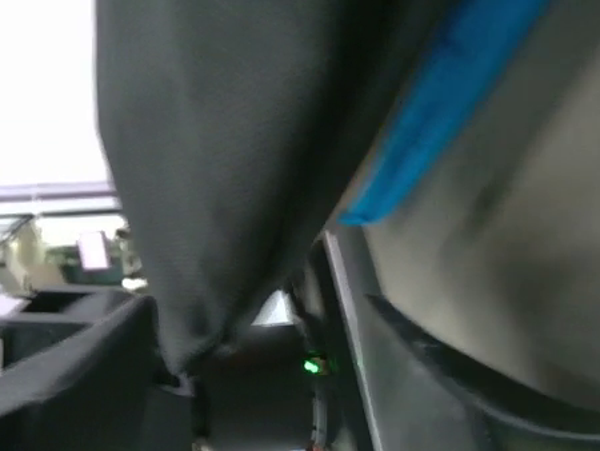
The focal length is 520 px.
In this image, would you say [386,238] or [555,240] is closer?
[555,240]

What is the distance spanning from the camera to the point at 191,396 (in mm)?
215

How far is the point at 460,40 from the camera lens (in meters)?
0.116

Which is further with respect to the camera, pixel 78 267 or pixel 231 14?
pixel 78 267

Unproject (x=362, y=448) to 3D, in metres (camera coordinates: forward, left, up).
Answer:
(0.210, -0.025, -0.090)

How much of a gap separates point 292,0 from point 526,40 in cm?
5.5

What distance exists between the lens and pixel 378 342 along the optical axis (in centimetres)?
13.2

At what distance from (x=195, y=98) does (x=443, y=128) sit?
0.218ft

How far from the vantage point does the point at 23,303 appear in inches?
9.18

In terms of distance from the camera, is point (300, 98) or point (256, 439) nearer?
point (300, 98)

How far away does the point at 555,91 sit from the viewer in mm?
106

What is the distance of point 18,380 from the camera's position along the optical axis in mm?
81

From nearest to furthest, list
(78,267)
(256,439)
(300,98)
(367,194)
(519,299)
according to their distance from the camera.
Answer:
(300,98) < (519,299) < (367,194) < (256,439) < (78,267)

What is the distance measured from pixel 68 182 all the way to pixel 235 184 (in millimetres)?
514

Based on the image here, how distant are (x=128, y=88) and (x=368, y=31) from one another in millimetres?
83

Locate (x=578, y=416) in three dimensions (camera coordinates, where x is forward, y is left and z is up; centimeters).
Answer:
(7.0, -3.7, -2.5)

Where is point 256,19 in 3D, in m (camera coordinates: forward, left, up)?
(0.096, 0.008, 0.038)

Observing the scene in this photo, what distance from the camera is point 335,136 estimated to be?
106 mm

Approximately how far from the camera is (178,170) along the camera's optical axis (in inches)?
5.19

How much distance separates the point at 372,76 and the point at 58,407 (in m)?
0.077

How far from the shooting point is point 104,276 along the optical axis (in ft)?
10.986

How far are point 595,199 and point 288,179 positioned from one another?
58 millimetres

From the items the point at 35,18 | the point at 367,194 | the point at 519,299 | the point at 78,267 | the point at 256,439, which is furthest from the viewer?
the point at 78,267
